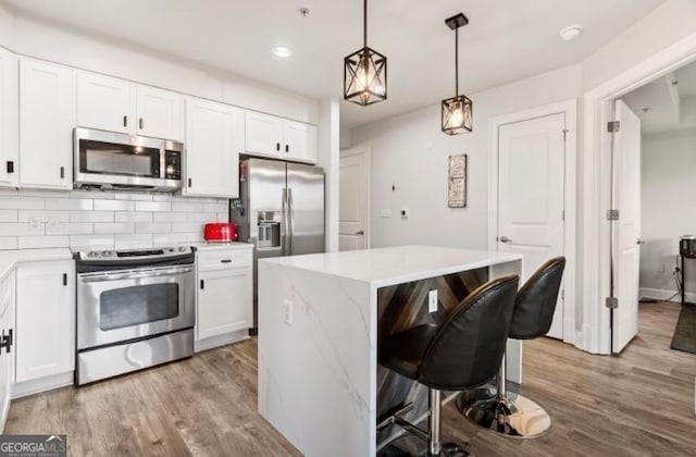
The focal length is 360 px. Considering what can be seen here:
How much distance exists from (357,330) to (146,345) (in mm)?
2106

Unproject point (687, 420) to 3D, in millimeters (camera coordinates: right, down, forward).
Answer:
(1936, 1093, 2041)

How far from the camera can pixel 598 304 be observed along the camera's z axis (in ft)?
10.0

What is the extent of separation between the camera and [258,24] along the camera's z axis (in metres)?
2.65

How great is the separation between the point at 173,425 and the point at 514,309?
1.99m

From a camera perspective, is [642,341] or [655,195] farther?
[655,195]

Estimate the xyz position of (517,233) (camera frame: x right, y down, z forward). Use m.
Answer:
(1.73, 0.05, 3.66)

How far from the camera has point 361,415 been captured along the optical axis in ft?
4.65

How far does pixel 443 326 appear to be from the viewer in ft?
4.30

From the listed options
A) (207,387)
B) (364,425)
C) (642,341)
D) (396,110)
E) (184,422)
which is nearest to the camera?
(364,425)

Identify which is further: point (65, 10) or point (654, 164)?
point (654, 164)

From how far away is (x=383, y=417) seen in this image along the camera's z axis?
1915 millimetres

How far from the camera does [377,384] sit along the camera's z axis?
1887 mm

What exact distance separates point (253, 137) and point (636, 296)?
4.08 m

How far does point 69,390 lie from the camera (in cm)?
242

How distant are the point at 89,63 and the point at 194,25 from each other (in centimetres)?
89

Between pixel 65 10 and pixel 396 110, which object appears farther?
pixel 396 110

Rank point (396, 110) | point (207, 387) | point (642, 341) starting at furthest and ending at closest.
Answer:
point (396, 110)
point (642, 341)
point (207, 387)

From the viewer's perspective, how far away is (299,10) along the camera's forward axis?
8.09ft

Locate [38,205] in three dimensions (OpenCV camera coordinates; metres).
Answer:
(-2.39, -0.18, 2.76)

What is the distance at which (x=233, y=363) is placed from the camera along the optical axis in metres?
2.87

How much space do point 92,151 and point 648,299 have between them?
263 inches

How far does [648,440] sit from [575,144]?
2.36 metres
